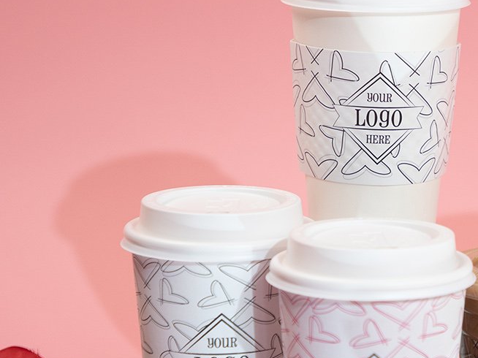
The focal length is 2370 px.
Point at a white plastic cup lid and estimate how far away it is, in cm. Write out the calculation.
Position in the image: (371, 261)
Opposite edges: (272, 261), (470, 261)
Size in the image = 470 − 272 = 198 px
Real size ≈ 8.7 cm
Depth = focal length × real size ÷ size in the image = 2370 × 8.7 ÷ 198 = 104.1 cm
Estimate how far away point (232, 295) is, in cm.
110.0
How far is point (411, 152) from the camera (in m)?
1.180
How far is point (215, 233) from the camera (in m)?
1.092
